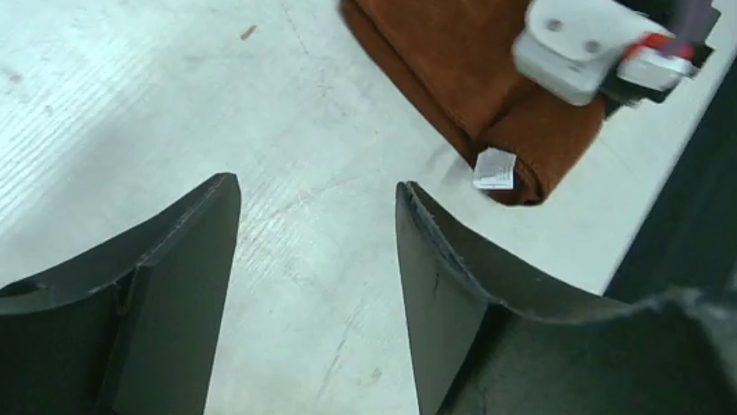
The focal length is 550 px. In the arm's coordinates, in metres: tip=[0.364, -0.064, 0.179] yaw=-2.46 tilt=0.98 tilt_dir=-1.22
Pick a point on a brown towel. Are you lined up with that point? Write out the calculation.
Brown towel: pixel (436, 10)
Spot straight below the gripper: (194, 162)
Offset right in the image ≈ 0.159 m
Offset up in the image ≈ 0.101 m
Image right, in the arm's axes = (cos(yaw), sin(yaw)) = (cos(-2.46), sin(-2.46)) = (-0.777, -0.630)
Image up, in the arm's axes = (-sin(yaw), cos(yaw)) = (0.630, -0.777)
Move = offset right · image right + offset up · image up = 0.159 · (-0.777, -0.630) + 0.101 · (0.630, -0.777) = (-0.060, -0.179) m
Target = tip + move = (0.364, -0.064) + (-0.060, -0.179) = (0.304, -0.243) m
Length of the move = √((-0.060)² + (-0.179)²) = 0.189 m
Lined up (within 0.02 m)? 0.189 ≥ 0.02, so no
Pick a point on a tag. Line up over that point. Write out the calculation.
Tag: pixel (494, 169)
Spot straight below the gripper: (194, 162)
Offset right in the image ≈ 0.187 m
Offset up in the image ≈ -0.005 m
Image right, in the arm's axes = (cos(yaw), sin(yaw)) = (cos(-2.46), sin(-2.46)) = (-0.777, -0.630)
Image up, in the arm's axes = (-sin(yaw), cos(yaw)) = (0.630, -0.777)
Move = offset right · image right + offset up · image up = 0.187 · (-0.777, -0.630) + (-0.005) · (0.630, -0.777) = (-0.148, -0.114) m
Target = tip + move = (0.364, -0.064) + (-0.148, -0.114) = (0.216, -0.178) m
Length of the move = √((-0.148)² + (-0.114)²) = 0.187 m
Lined up before moving (within 0.02 m)? 0.187 ≥ 0.02, so no
